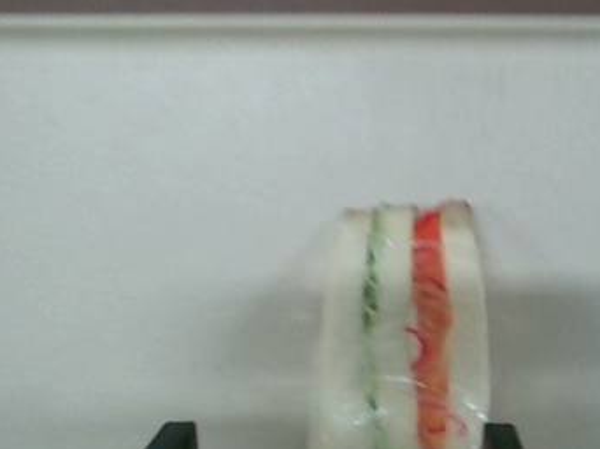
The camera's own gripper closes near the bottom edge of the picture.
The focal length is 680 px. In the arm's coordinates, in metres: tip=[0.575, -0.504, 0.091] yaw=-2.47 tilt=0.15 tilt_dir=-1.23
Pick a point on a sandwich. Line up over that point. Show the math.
Sandwich: pixel (399, 414)
Where the gripper would land: (347, 395)
Offset right in the picture ~ 0.016 m
Offset up in the picture ~ -0.005 m
Picture right, in the arm's axes = (cos(yaw), sin(yaw)) = (cos(-2.47), sin(-2.47)) = (-0.783, -0.622)
Picture up, in the arm's axes = (-sin(yaw), cos(yaw)) = (0.622, -0.783)
Move = offset right * picture right + offset up * picture up = 0.016 * (-0.783, -0.622) + (-0.005) * (0.622, -0.783) = (-0.016, -0.006) m
Goal = tip + move = (0.575, -0.504) + (-0.016, -0.006) = (0.559, -0.510) m
Distance to move = sqrt((-0.016)**2 + (-0.006)**2) = 0.017 m
Lined up already (within 0.02 m)? 0.017 < 0.02, so yes
